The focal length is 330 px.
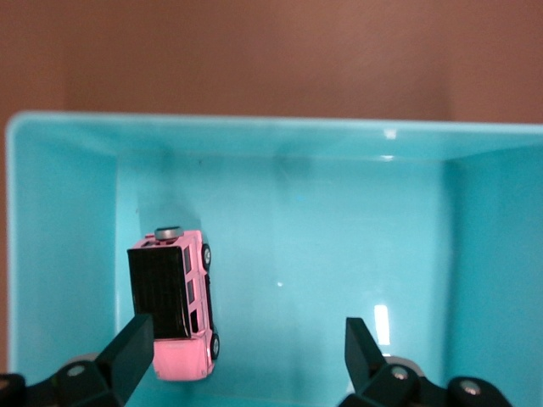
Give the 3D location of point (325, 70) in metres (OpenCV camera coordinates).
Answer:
(0.041, -0.105, 0.257)

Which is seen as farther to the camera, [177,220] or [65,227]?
[177,220]

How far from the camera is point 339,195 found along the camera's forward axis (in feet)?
0.870

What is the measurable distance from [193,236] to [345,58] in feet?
0.593

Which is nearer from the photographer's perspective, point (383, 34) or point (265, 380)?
point (383, 34)

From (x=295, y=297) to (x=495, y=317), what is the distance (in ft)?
0.463

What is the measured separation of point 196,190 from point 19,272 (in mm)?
130

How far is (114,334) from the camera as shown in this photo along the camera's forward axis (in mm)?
276

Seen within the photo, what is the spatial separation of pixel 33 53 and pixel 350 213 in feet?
0.978

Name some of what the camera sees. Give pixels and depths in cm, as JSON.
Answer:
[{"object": "cyan bin", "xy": [59, 203], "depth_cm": 21.7}, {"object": "pink jeep toy", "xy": [176, 305], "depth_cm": 22.4}]

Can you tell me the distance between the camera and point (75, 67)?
0.273 metres

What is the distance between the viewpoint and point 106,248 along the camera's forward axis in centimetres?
26.6

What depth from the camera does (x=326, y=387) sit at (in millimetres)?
274

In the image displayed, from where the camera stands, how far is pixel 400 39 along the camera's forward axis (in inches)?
9.91

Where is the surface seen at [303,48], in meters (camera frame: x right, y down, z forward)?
(0.023, -0.123, 0.257)

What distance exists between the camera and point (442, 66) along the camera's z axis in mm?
250

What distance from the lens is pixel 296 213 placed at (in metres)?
0.268

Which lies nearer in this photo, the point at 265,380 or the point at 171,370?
the point at 171,370
